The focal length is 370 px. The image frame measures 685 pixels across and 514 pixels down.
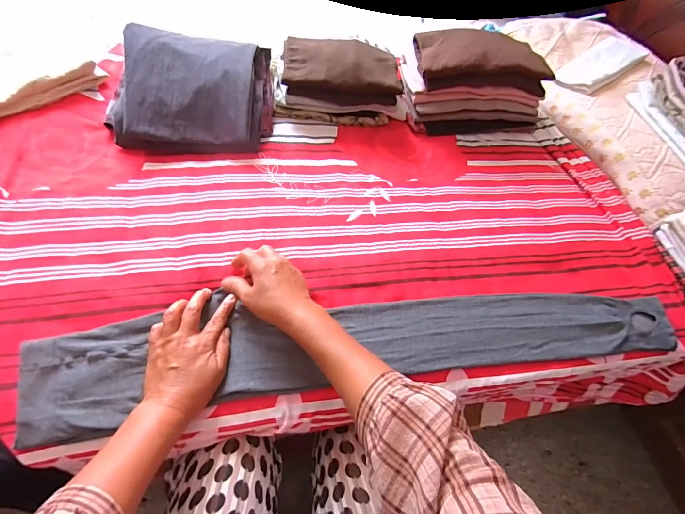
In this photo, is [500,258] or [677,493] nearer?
[500,258]

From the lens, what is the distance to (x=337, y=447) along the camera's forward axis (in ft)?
1.634

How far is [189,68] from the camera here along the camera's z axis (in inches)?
25.88

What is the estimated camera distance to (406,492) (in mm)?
316

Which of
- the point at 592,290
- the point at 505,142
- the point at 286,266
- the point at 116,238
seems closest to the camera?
the point at 286,266

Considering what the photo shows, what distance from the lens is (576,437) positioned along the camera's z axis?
35.90 inches

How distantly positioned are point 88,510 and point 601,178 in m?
0.948

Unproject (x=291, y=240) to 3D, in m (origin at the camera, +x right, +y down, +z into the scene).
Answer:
(-0.079, -0.026, 0.573)

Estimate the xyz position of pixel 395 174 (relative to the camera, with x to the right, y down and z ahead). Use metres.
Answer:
(0.101, -0.157, 0.703)

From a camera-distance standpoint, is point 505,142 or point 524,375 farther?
point 505,142

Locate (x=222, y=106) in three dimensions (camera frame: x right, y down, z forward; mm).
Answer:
(-212, -267, 650)

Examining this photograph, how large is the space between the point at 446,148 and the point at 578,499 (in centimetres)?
85.9

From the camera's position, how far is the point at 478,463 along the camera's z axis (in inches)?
11.93

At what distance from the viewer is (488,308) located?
0.562 meters

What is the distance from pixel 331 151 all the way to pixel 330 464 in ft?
1.763

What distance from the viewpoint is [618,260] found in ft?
2.127

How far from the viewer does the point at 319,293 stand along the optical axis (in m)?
0.545

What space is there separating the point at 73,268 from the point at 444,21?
1144 millimetres

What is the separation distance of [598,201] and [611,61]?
1.415 ft

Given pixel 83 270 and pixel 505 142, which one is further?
pixel 505 142

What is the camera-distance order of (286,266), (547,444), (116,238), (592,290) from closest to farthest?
(286,266)
(116,238)
(592,290)
(547,444)

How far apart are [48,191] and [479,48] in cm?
81.3

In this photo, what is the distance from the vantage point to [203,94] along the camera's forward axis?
65.0cm
